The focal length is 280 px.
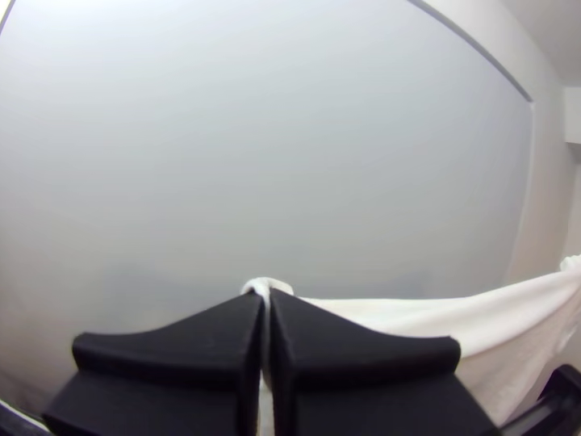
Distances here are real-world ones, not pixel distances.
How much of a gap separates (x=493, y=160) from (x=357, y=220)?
21.11 inches

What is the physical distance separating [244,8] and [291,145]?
331mm

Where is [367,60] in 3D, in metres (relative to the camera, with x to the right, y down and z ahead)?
(0.186, -0.362, 0.557)

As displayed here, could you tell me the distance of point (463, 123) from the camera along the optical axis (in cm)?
65.1

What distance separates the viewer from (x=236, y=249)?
0.57 metres

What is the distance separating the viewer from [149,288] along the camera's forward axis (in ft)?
1.76

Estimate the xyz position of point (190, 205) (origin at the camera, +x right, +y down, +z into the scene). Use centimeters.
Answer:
(-20.1, -2.6, 53.3)

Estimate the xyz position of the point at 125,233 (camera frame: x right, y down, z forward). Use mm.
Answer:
(-342, 32, 507)

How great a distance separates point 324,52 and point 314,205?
13.43 inches

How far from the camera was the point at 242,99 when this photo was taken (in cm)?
51.5

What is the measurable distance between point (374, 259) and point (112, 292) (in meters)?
0.62

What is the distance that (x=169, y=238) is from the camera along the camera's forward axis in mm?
533

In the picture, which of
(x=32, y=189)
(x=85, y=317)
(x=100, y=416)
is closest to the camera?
(x=100, y=416)

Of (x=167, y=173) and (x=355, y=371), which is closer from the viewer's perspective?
(x=355, y=371)

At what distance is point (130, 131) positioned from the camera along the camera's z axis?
0.47 m

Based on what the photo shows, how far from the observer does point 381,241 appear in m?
0.65

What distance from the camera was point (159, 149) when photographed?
0.49 metres

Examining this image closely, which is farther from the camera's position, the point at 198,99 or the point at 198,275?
the point at 198,275

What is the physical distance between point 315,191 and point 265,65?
0.29m

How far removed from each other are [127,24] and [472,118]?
922mm

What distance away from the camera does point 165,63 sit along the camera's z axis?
459 mm

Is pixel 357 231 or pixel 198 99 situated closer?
pixel 198 99

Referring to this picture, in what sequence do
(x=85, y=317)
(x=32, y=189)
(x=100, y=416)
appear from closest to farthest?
(x=100, y=416) → (x=32, y=189) → (x=85, y=317)
